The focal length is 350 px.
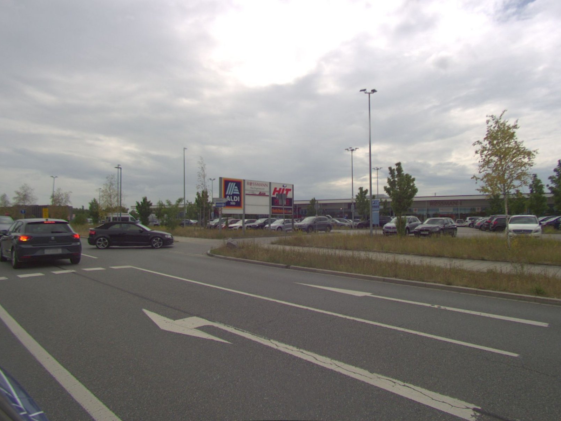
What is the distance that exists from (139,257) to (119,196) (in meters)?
36.5

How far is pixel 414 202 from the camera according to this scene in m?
22.8

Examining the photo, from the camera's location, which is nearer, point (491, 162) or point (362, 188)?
point (491, 162)

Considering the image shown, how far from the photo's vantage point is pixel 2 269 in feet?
33.5

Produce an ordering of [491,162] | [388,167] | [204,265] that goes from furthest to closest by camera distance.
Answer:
[388,167], [491,162], [204,265]

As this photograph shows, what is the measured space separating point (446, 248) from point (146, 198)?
4582cm

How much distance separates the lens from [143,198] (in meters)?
51.9

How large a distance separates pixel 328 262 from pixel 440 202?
75.3 meters

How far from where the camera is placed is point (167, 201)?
32.8 m

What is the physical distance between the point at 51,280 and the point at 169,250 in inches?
382

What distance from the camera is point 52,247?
10318mm

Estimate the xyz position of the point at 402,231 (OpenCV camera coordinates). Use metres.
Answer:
(8.14, 1.35, 23.16)

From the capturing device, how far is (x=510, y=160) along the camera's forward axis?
1388 cm

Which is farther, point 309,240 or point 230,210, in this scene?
point 230,210

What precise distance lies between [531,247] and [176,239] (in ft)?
73.9

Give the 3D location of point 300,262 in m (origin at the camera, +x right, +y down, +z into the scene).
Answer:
(0.71, 1.79, 12.35)

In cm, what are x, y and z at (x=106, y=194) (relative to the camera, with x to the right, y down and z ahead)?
(-2284, -209, 4611)

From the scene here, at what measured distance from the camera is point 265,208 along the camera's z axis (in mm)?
30270

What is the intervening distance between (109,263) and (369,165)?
61.4ft

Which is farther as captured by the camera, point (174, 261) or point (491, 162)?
point (491, 162)

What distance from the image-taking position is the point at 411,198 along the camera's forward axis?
22341 millimetres

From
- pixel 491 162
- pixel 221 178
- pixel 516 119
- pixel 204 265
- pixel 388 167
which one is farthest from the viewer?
pixel 221 178

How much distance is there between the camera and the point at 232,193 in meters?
28.0
